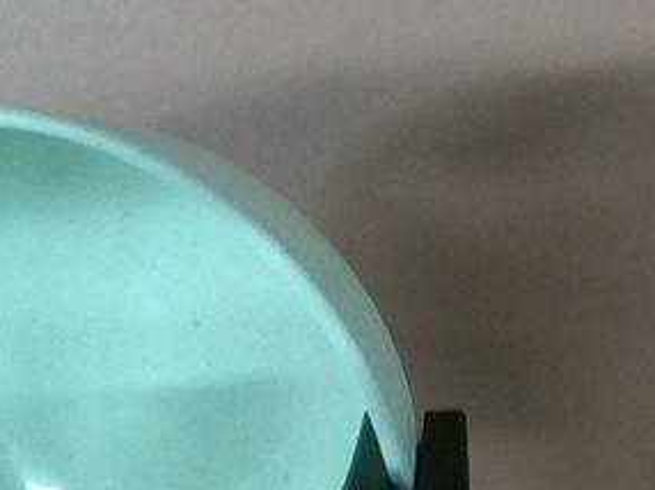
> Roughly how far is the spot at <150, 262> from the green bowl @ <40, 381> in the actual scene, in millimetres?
~40 mm.
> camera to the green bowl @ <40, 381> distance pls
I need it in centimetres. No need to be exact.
~21 cm.
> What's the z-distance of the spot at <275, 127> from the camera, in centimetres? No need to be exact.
~26 cm.
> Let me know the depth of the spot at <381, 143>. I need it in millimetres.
~248 mm.
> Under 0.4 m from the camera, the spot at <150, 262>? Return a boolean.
True
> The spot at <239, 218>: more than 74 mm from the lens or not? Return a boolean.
True
